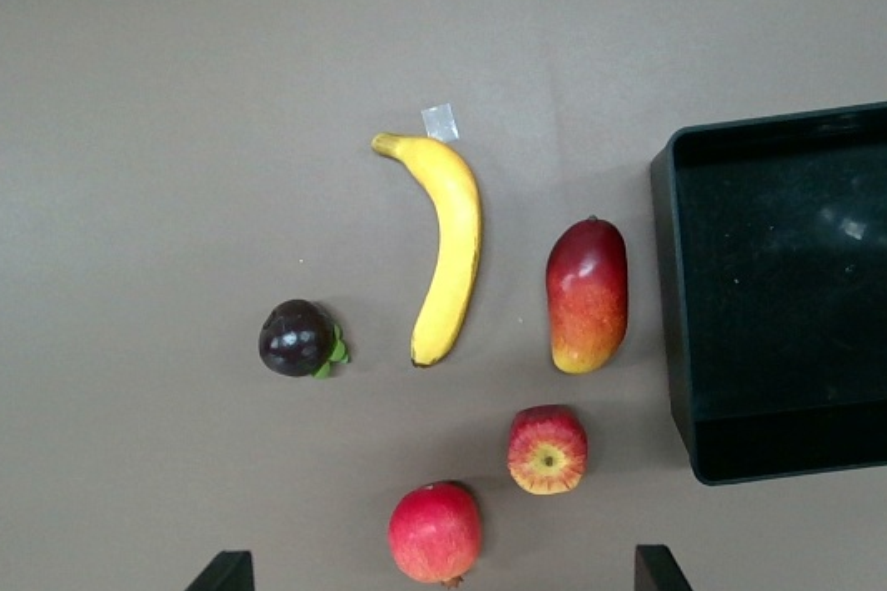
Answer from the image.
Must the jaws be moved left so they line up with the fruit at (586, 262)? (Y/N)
N
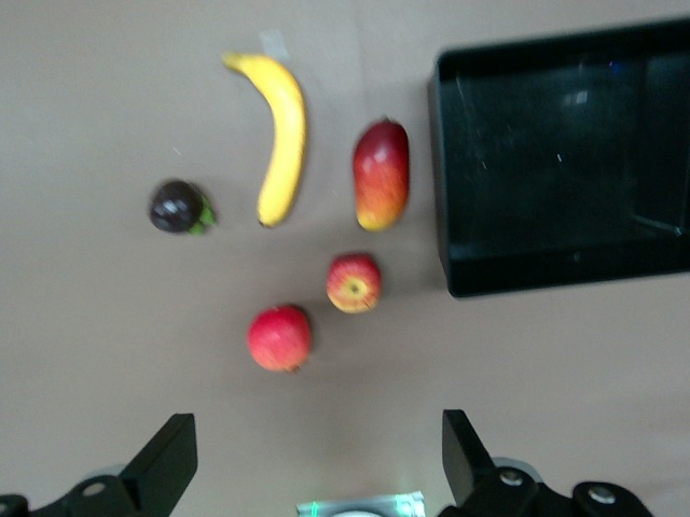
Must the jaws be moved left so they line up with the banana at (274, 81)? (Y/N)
Y
